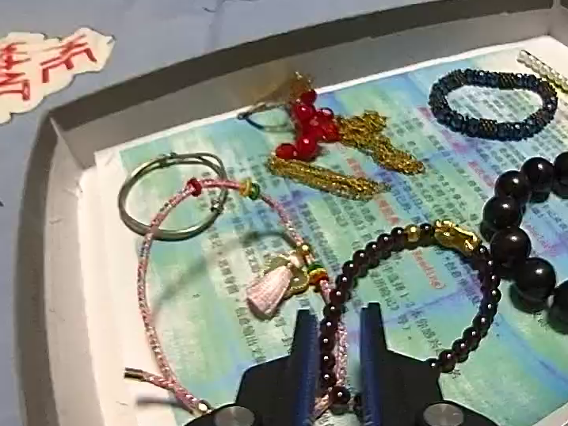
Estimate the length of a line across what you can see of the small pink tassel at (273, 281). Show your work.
Actual size ≈ 1.8 cm
Edge pixels: (252, 310), (286, 265)
Size in pixels = √((286 - 252)² + (310 - 265)²) = 56 px
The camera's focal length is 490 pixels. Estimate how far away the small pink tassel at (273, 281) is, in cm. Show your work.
Depth = focal length × actual size / size in pixels = 490 × 1.8 / 56 = 15.8 cm
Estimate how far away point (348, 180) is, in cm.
19.1
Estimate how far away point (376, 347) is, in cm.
10.3
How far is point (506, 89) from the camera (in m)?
0.237
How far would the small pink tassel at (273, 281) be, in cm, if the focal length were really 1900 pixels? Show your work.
Depth = focal length × actual size / size in pixels = 1900 × 1.8 / 56 = 61.1 cm
